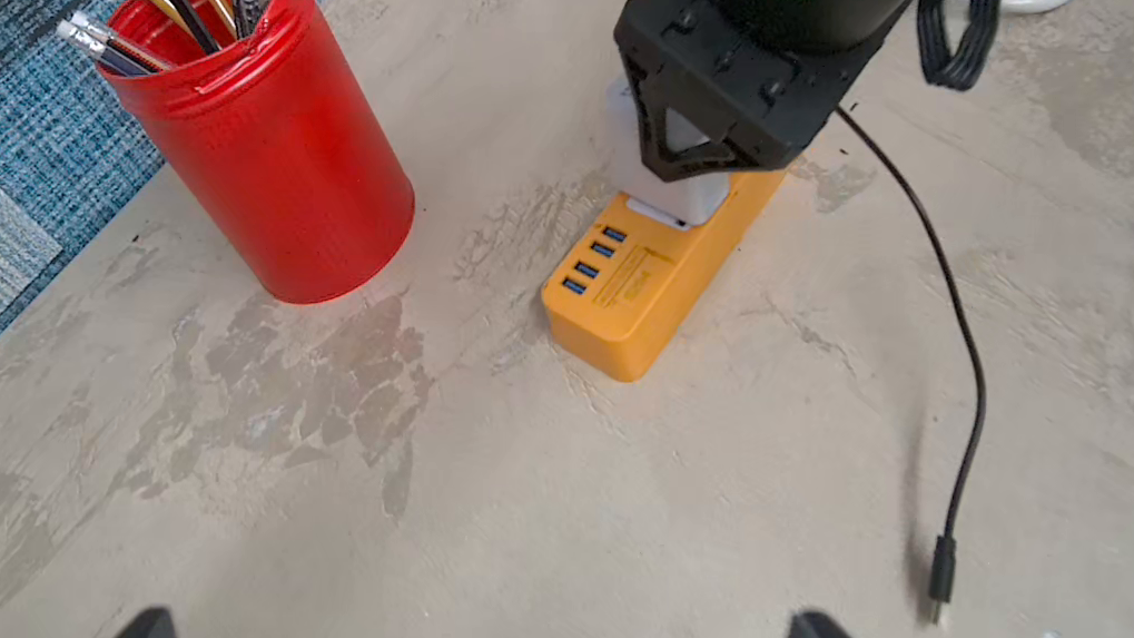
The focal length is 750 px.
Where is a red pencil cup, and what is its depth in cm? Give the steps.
Pixel: (263, 127)
Endpoints: (179, 176), (359, 84)
Span in the image = sqrt((359 - 179)^2 + (176 - 84)^2) = 202 px
True span ≈ 9.6 cm
Depth = focal length * true span / span in the image = 750 * 9.6 / 202 = 35.6 cm
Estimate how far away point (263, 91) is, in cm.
33.5
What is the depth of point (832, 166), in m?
0.37
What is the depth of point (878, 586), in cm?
25.0
